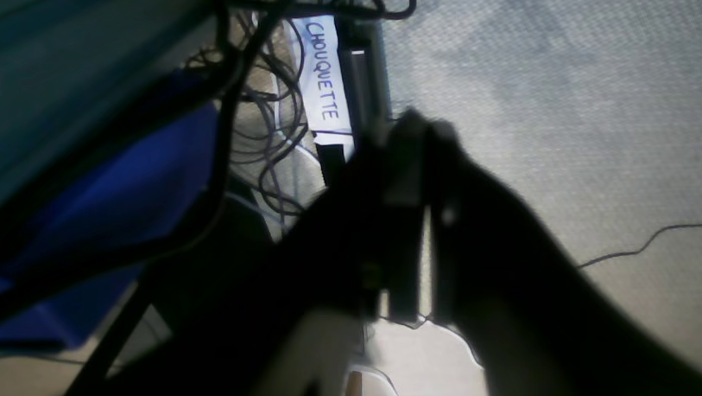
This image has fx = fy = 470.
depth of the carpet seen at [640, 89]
About 55.0 cm
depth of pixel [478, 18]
About 53.6 cm
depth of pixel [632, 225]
About 66.2 cm
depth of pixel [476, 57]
About 56.1 cm
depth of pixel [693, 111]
About 55.4 cm
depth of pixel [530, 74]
About 56.1 cm
